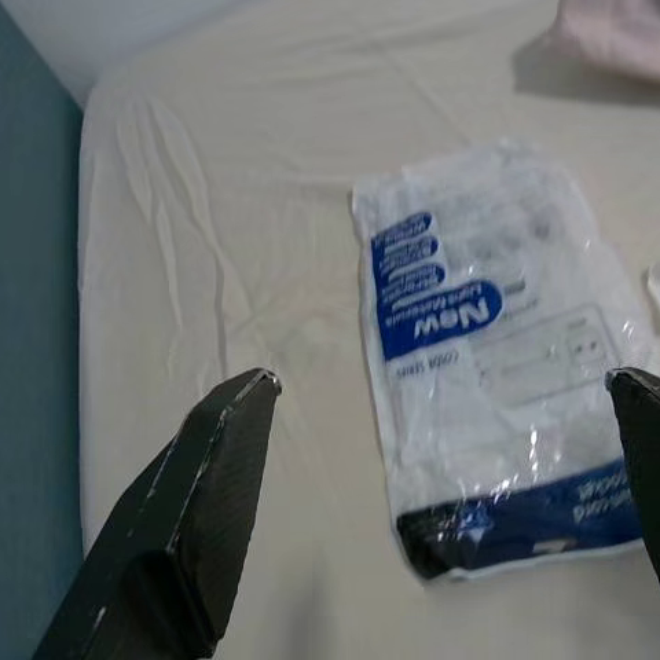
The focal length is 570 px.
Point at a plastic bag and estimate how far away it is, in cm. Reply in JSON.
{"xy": [491, 359], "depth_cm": 36.9}
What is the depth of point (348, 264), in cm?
45.8
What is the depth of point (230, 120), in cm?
61.4
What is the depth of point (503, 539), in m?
0.315
